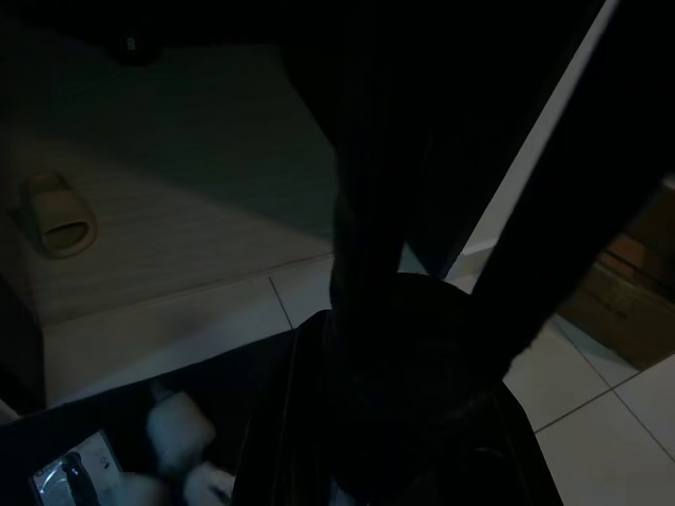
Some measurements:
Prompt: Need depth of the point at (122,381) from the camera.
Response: Approximately 27.6 inches.

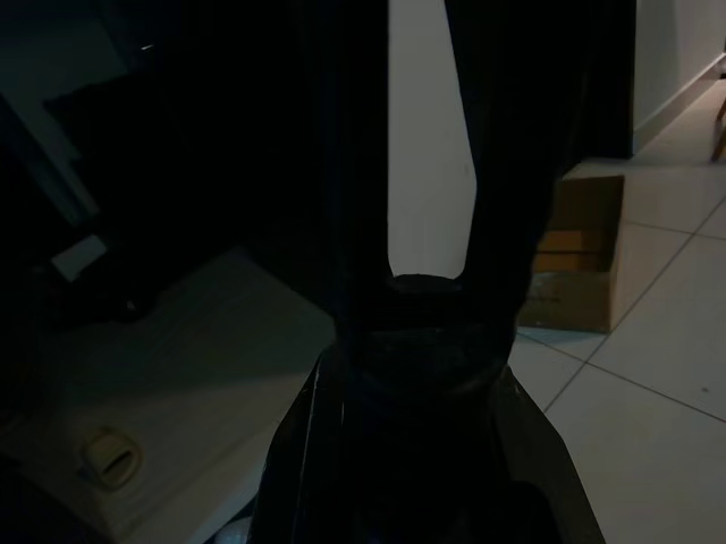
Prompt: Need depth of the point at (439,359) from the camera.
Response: Approximately 2.6 inches.

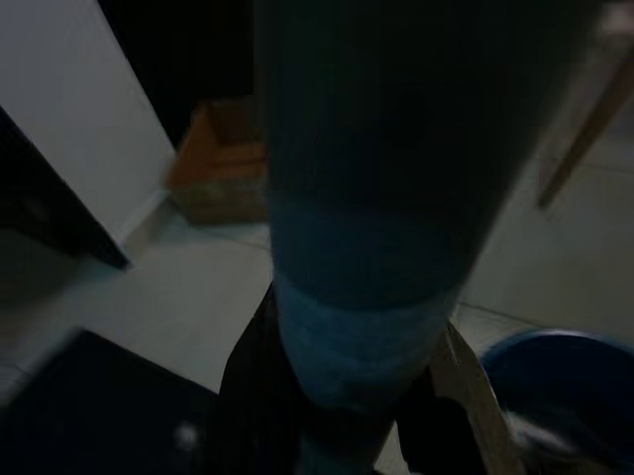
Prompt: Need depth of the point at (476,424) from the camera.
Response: Approximately 2.4 inches.

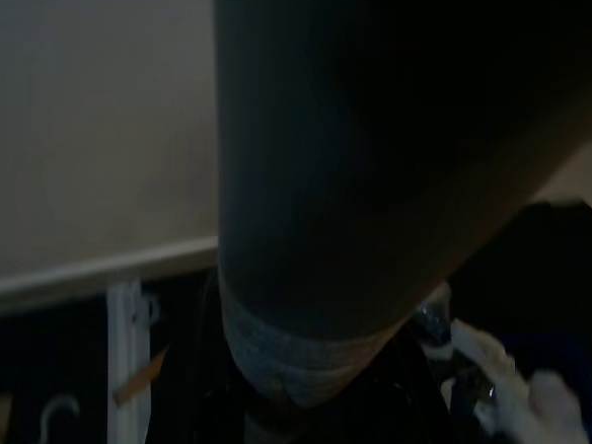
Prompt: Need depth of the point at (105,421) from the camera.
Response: Approximately 25.9 inches.

